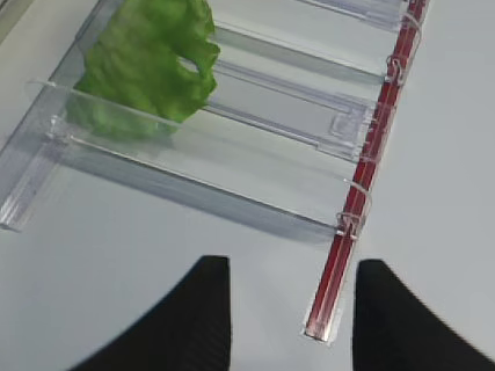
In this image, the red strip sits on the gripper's right.
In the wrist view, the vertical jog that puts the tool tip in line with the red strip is 98 millimetres down.
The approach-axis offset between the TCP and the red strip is 129 millimetres.
